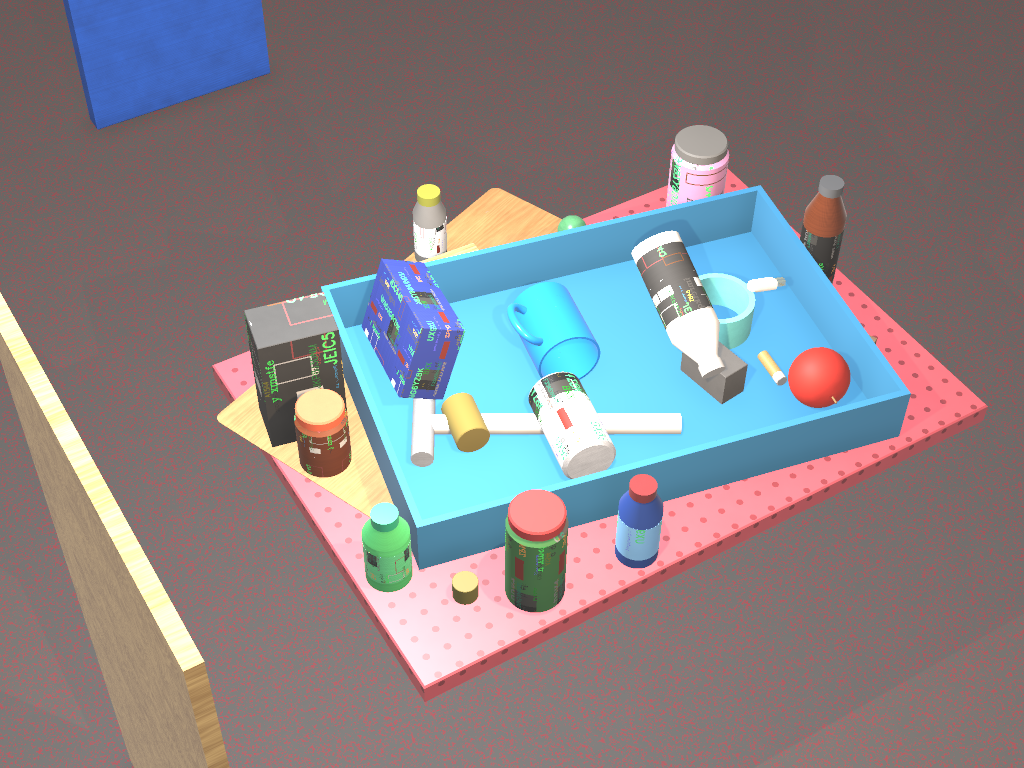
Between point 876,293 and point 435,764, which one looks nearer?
point 435,764

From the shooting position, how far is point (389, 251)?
324.7 cm

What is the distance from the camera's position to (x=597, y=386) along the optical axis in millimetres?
1938

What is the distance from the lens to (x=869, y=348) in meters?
1.89

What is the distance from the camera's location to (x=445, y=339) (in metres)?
1.83

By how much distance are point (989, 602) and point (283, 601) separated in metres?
1.18

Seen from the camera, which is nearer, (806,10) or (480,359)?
(480,359)

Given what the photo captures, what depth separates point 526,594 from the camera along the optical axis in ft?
5.52

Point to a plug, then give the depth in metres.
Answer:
(765, 284), 1.981 metres

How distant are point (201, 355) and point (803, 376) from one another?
149.8 centimetres

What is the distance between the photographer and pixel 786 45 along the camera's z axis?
12.341 feet

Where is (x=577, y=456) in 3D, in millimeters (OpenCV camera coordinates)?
(74, 82, 1793)

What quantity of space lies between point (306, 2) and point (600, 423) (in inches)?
92.48

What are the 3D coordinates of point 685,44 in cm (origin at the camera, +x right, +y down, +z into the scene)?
(41.3, -80.7, 376.1)

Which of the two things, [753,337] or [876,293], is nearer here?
[753,337]

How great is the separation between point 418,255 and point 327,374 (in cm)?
32.5

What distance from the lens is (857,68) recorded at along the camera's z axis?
12.138ft

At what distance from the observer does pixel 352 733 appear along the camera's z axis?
2472 millimetres
